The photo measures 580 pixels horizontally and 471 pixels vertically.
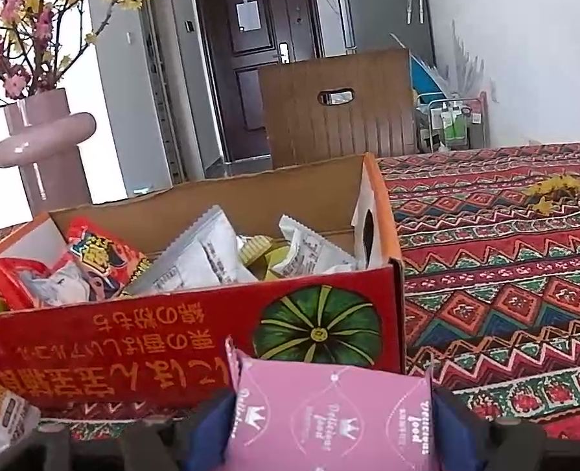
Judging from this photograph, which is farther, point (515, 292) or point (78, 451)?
point (515, 292)

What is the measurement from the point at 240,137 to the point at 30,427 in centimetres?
478.4

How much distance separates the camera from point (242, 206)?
429 mm

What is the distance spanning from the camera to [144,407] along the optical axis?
242 millimetres

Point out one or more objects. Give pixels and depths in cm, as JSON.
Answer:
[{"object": "red box", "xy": [175, 330], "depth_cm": 21.6}, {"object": "pink snack pack", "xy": [331, 438], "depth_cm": 10.6}]

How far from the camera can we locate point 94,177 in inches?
112.56

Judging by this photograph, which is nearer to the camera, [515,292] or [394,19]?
[515,292]

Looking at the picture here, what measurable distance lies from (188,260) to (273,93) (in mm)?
1086

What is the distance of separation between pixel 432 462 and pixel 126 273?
1.021 feet

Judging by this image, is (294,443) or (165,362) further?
(165,362)

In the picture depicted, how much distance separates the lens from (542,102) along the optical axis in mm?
1304

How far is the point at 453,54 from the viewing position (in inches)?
92.47

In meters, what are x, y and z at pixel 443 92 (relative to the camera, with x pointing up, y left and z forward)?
(0.732, -0.752, 2.261)

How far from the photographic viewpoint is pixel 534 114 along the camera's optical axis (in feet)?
4.551

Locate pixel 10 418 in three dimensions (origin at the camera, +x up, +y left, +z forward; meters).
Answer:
(-0.094, 0.154, 0.216)

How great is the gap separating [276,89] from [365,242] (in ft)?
3.251

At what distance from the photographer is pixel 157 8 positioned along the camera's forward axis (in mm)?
3702

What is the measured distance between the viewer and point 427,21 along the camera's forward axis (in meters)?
2.781
